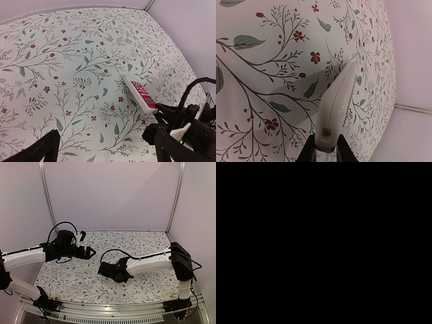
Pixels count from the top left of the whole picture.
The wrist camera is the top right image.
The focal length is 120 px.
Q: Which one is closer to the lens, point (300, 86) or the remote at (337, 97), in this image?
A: remote at (337, 97)
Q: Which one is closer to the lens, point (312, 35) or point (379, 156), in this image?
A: point (312, 35)
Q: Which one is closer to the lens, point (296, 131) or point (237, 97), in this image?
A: point (237, 97)
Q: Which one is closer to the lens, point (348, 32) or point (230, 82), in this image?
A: point (230, 82)
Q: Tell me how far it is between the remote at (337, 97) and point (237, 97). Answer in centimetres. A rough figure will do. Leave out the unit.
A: 9
